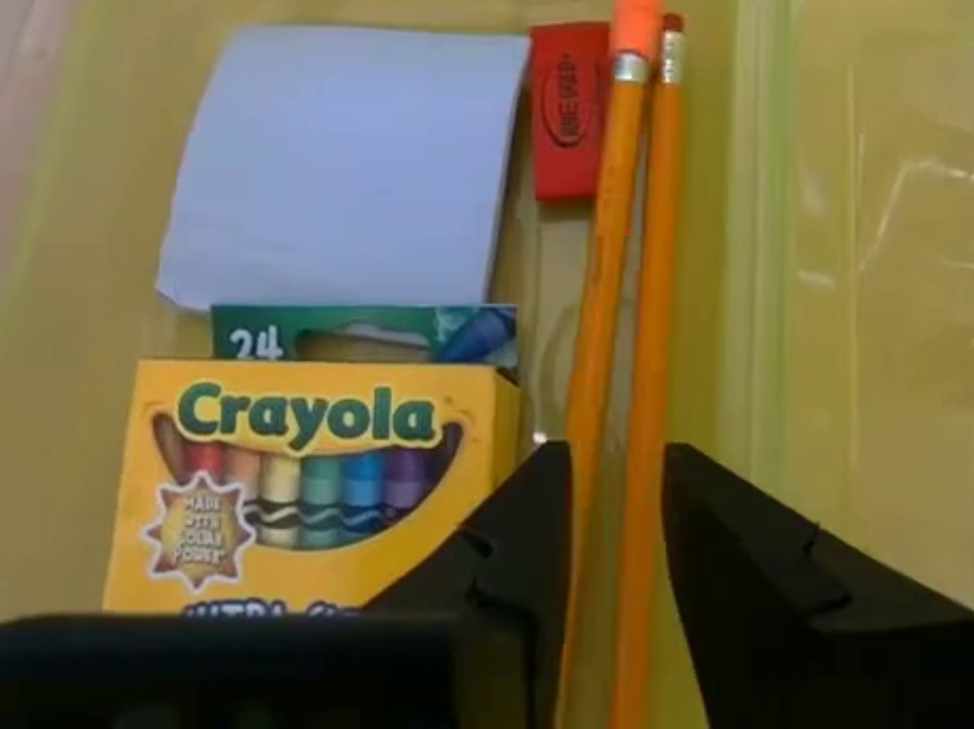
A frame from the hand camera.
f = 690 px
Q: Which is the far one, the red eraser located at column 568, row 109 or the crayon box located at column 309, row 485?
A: The red eraser
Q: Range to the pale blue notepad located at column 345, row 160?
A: 159 mm
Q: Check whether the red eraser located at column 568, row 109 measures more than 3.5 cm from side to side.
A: No
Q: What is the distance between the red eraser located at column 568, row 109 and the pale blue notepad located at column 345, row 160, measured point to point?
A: 53 mm
